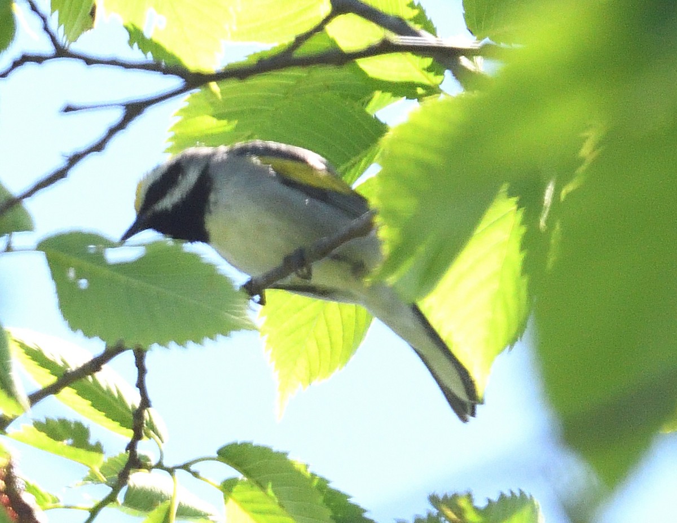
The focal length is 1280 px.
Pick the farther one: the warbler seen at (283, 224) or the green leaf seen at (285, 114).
The warbler.

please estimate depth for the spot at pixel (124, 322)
24.1 cm.

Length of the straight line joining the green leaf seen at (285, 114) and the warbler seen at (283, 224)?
7.9 cm.

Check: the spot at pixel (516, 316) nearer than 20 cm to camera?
No.

